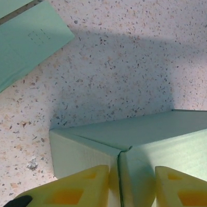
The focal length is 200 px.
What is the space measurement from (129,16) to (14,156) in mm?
168

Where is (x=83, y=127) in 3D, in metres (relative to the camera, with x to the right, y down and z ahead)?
(-0.016, 0.020, 0.171)

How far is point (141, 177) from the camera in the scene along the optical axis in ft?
0.28

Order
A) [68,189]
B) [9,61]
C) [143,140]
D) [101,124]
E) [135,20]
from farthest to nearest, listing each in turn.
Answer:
1. [135,20]
2. [101,124]
3. [9,61]
4. [143,140]
5. [68,189]

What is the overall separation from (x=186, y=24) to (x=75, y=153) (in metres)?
0.23

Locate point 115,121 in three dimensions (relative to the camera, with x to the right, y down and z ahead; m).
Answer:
(0.012, 0.017, 0.192)

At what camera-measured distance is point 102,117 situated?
19.7 cm

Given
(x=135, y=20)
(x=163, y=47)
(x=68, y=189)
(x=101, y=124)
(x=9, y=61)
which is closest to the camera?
(x=68, y=189)

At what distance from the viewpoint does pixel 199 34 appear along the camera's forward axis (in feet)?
0.89

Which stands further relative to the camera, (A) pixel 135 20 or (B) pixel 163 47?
(B) pixel 163 47

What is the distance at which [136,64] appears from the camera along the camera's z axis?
216mm

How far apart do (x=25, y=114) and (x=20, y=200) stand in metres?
0.11

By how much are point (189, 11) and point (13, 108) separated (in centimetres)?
24.4

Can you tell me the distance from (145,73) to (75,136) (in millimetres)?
123

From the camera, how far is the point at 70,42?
0.18 metres

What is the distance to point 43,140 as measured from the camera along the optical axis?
0.17 meters

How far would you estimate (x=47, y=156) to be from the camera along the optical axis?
0.564 feet

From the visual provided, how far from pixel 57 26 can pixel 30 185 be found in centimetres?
12.6

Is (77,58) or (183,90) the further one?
(183,90)

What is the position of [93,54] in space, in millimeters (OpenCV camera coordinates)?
(-9, -45, 191)

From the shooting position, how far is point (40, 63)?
16.9cm

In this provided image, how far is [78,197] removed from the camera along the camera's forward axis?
7.2cm
